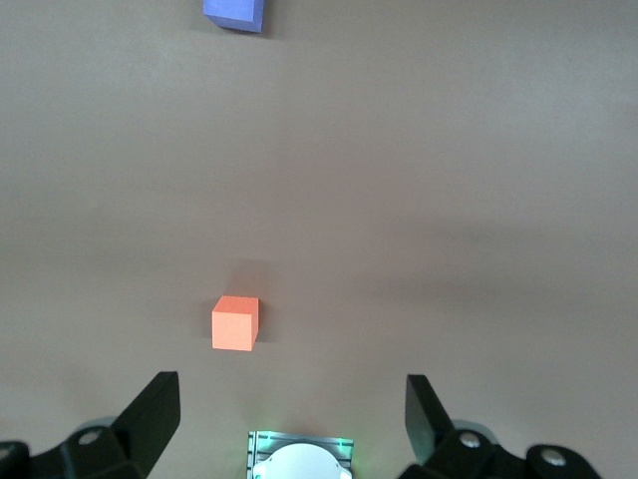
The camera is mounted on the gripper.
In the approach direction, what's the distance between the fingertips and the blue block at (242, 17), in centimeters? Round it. ~33 cm.
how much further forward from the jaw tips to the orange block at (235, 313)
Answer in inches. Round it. ~16 in.
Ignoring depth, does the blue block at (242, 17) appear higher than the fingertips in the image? Yes.
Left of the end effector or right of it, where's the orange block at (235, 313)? Left.
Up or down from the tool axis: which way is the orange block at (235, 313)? Down.
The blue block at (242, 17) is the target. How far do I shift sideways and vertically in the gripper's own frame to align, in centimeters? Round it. Left by 8 cm, up by 29 cm.
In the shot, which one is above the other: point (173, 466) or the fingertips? The fingertips.
